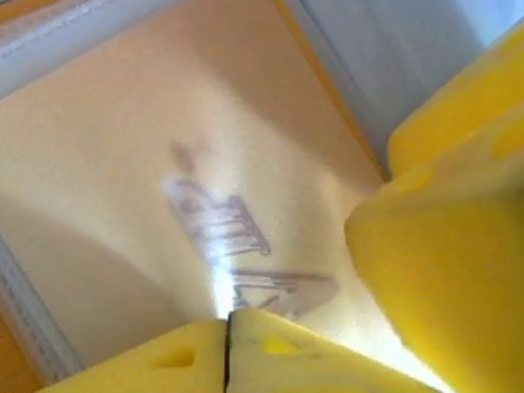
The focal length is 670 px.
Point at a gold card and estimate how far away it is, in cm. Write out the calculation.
Pixel: (172, 181)
Opposite edges: (57, 322), (364, 150)
Apparent span = √((364 − 57)² + (322 − 150)²) = 352 px
Real span ≈ 5.4 cm
Distance = focal length × real span ÷ apparent span = 670 × 5.4 ÷ 352 = 10.3 cm
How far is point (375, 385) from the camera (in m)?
0.070
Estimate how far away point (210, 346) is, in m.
0.081
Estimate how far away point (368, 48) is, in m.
0.116
